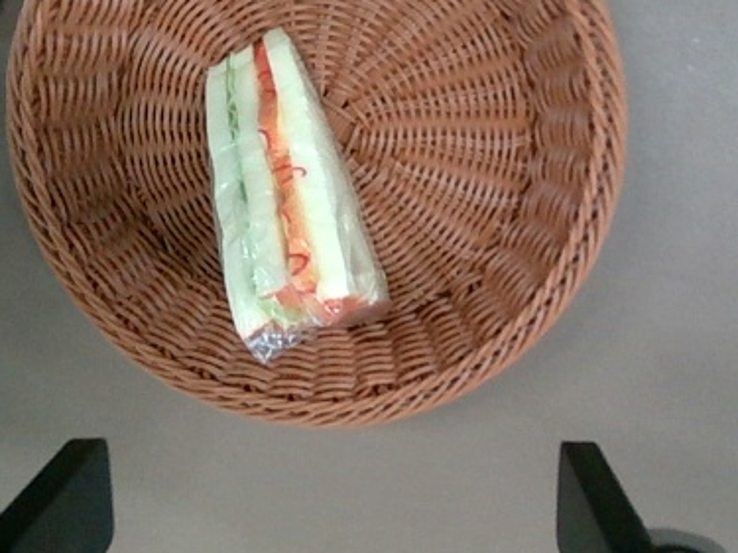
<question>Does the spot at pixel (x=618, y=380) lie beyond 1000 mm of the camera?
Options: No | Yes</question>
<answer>No</answer>
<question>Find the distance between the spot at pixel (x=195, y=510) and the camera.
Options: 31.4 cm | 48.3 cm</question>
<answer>48.3 cm</answer>
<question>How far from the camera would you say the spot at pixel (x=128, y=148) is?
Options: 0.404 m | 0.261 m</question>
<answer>0.404 m</answer>
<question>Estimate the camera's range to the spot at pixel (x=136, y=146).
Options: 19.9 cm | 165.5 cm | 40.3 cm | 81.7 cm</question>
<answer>40.3 cm</answer>
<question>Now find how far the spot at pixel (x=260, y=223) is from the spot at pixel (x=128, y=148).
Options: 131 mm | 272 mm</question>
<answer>131 mm</answer>
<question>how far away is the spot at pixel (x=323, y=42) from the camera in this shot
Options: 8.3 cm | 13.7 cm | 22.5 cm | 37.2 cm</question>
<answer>37.2 cm</answer>
